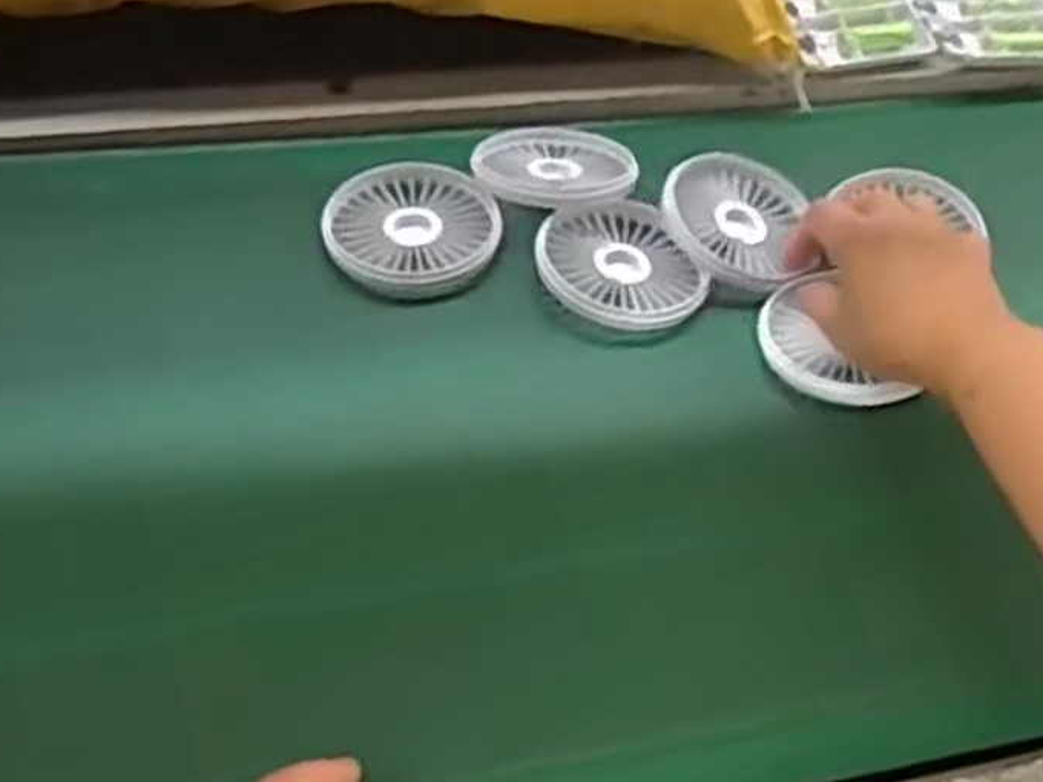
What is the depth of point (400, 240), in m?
0.603
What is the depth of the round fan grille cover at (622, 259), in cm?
60.0
